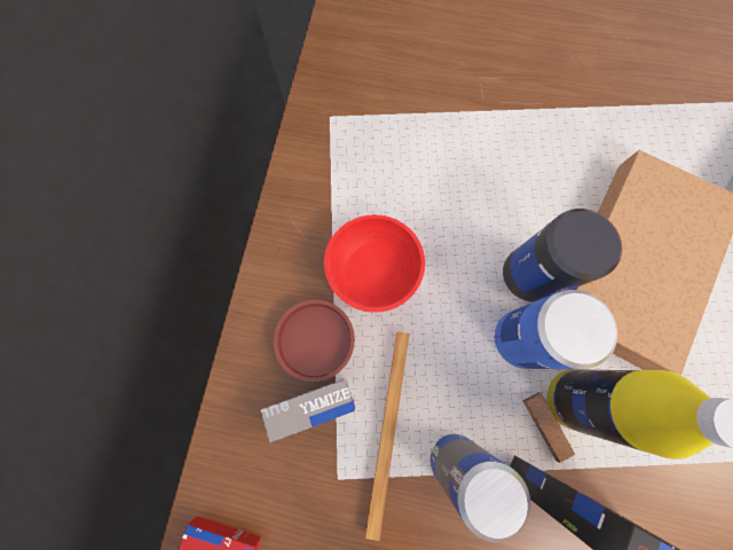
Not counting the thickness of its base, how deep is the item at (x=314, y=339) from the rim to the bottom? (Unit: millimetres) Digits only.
13
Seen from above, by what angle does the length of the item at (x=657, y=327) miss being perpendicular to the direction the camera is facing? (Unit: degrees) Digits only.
60
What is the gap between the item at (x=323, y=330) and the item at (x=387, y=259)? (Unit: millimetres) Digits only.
10
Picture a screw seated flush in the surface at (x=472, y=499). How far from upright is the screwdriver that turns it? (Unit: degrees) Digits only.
0
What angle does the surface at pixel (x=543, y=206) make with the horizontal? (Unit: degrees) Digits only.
0
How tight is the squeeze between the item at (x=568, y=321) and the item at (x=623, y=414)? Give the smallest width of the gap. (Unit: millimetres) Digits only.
20
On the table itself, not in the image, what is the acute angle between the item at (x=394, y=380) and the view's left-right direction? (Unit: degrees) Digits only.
80
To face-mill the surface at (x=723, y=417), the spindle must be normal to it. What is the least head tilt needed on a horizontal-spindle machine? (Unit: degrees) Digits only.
90
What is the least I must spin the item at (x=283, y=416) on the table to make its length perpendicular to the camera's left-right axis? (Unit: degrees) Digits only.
71
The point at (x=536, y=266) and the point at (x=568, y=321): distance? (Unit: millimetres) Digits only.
66
